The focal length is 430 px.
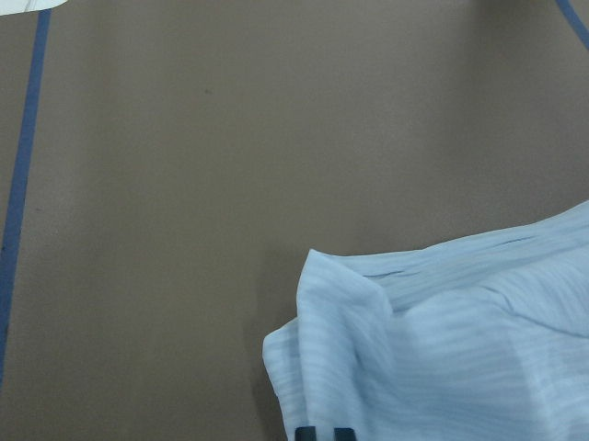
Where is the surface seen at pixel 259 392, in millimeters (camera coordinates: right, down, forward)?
(-17, 82, 205)

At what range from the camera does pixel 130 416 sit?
202 millimetres

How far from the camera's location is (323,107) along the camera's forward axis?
0.29 m

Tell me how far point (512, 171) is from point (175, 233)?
0.20 metres

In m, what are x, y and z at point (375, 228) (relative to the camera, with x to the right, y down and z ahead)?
(0.046, 0.003, 0.244)

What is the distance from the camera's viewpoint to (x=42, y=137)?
0.28 m

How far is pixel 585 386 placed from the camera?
0.19 meters

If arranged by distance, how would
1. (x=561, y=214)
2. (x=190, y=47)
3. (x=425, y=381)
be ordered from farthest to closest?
1. (x=190, y=47)
2. (x=561, y=214)
3. (x=425, y=381)

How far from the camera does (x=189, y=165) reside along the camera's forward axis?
0.879ft

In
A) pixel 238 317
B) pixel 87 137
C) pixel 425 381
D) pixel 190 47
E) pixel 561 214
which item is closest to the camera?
pixel 425 381

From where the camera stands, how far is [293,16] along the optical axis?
1.083 feet

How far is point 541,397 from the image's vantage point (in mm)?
182

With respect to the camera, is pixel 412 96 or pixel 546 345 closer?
pixel 546 345

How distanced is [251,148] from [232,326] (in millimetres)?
114

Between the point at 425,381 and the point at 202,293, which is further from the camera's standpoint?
the point at 202,293

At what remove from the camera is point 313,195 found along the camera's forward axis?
0.26m

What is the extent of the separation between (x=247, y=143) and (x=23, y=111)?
0.519 feet

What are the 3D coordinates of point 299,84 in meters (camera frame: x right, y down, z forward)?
(0.003, -0.097, 0.297)

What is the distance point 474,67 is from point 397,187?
0.386 ft

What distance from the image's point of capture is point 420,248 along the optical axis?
0.24m

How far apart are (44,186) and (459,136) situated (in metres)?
0.26

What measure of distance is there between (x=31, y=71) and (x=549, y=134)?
0.36 metres
